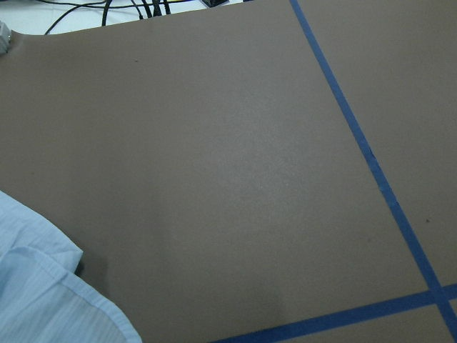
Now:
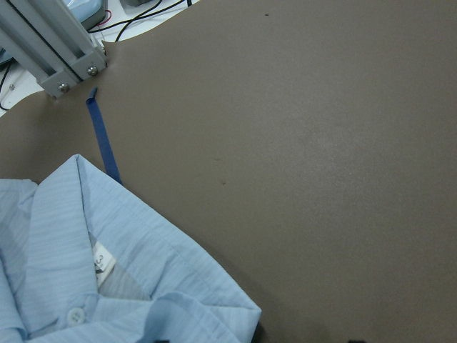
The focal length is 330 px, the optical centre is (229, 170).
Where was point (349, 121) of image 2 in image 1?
[132, 161]
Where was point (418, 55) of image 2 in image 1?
[199, 134]
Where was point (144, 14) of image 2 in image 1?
[95, 4]
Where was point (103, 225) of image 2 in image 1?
out of view
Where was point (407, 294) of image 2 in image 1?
[84, 278]
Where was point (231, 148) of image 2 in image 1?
[53, 151]
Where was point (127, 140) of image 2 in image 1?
out of view
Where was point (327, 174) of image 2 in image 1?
[96, 191]
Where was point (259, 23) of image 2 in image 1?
[129, 65]
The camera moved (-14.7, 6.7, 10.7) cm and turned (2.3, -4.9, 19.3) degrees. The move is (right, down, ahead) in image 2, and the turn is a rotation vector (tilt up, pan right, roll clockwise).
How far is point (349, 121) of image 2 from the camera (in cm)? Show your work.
Match in image 1: (132, 161)
Lens distortion: small
Without the rotation = (132, 161) rotated by (-2.3, 4.9, -19.3) degrees = (166, 201)
Parallax in x = 166 - 349 = -183 px
Pixels from centre = 166 - 229 = -63 px
Depth = (focal length * move right - pixels from centre * move ahead) / parallax = (330 * (-14.7) - (-63) * 10.7) / (-183) = (-4851 - (-674.1)) / (-183) = -4176.9 / (-183) = 22.8 cm
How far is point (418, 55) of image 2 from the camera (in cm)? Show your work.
Match in image 1: (199, 134)
Lens distortion: small
Without the rotation = (199, 134) rotated by (-2.3, 4.9, -19.3) degrees = (219, 154)
Parallax in x = 219 - 418 = -199 px
Pixels from centre = 219 - 229 = -10 px
Depth = (focal length * move right - pixels from centre * move ahead) / parallax = (330 * (-14.7) - (-10) * 10.7) / (-199) = (-4851 - (-107)) / (-199) = -4744 / (-199) = 23.8 cm
